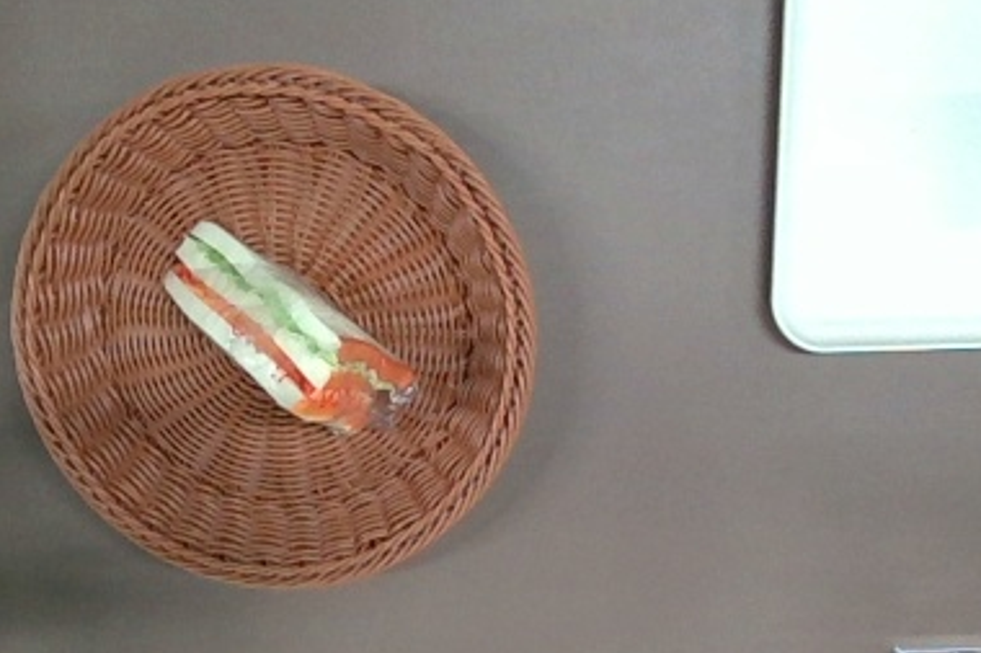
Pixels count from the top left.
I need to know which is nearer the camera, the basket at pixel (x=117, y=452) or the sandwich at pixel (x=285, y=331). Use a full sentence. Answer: The basket at pixel (x=117, y=452) and the sandwich at pixel (x=285, y=331) differ in depth, and the closer of them is the sandwich.
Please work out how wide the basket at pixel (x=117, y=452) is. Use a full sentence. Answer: The real width of the basket at pixel (x=117, y=452) is roughly 29.3 centimetres.
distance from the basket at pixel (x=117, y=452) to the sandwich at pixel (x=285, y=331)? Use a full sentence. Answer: A string stretched from the basket at pixel (x=117, y=452) to the sandwich at pixel (x=285, y=331) would measure 16.2 centimetres.
